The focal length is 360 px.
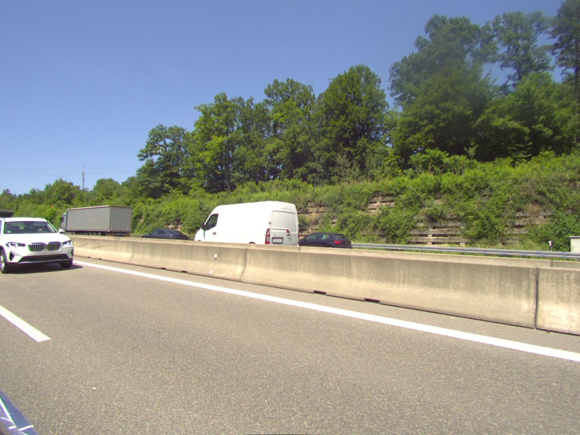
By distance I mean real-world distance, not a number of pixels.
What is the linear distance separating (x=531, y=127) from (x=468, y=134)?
8246 millimetres

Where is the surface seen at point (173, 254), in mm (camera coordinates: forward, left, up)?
(11052, 3570, -1101)

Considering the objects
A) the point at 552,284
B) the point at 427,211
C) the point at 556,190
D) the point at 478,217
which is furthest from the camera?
the point at 427,211

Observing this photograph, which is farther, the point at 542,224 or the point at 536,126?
the point at 536,126

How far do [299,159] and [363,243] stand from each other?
44.4 meters

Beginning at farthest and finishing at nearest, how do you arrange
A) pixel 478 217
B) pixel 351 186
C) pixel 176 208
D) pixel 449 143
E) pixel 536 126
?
1. pixel 176 208
2. pixel 449 143
3. pixel 536 126
4. pixel 351 186
5. pixel 478 217

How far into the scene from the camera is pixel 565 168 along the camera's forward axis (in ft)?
79.9

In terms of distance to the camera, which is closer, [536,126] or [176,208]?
[536,126]

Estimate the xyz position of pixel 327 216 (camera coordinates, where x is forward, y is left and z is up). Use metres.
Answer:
(13.79, -1.42, 0.05)

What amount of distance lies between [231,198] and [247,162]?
17.0 meters

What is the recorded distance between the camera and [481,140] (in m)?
43.8

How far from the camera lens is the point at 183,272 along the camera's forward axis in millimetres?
10442

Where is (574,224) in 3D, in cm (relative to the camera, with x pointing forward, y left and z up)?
(2265, -1752, -44)

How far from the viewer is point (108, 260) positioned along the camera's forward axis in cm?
1367

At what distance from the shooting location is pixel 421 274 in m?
6.14

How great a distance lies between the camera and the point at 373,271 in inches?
262

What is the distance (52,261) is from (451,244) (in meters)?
23.8

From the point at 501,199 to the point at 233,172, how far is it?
51.9 metres

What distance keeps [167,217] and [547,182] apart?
46237 millimetres

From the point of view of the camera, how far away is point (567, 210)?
23.3m

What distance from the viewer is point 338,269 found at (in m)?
7.13

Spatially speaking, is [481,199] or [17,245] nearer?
[17,245]

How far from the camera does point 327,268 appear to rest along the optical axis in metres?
7.34
